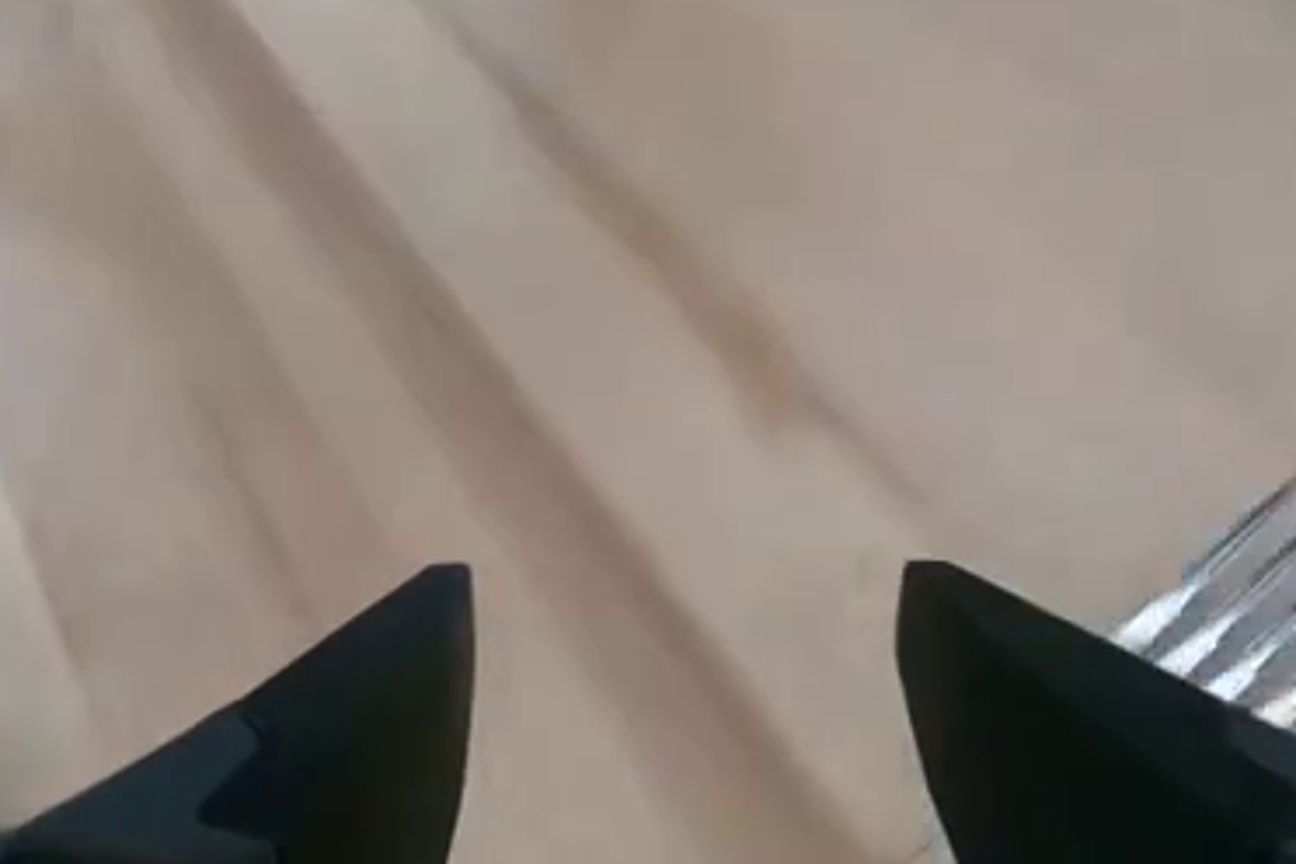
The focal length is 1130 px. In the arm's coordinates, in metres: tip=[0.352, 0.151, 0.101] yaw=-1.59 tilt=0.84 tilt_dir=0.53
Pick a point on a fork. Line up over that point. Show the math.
Fork: at (1207, 614)
Where the gripper would land: (939, 683)
Offset right in the picture ≈ 0.043 m
Offset up in the picture ≈ 0.010 m
Picture right, in the arm's axes = (cos(yaw), sin(yaw)) = (cos(-1.59), sin(-1.59)) = (-0.019, -1.000)
Picture up, in the arm's axes = (-sin(yaw), cos(yaw)) = (1.000, -0.019)
Move = offset right × picture right + offset up × picture up = 0.043 × (-0.019, -1.000) + 0.010 × (1.000, -0.019) = (0.009, -0.043) m
Goal = tip + move = (0.352, 0.151) + (0.009, -0.043) = (0.361, 0.108) m
Length of the move = √(0.009² + (-0.043)²) = 0.044 m
Already lined up (within 0.02 m)? 0.044 ≥ 0.02, so no
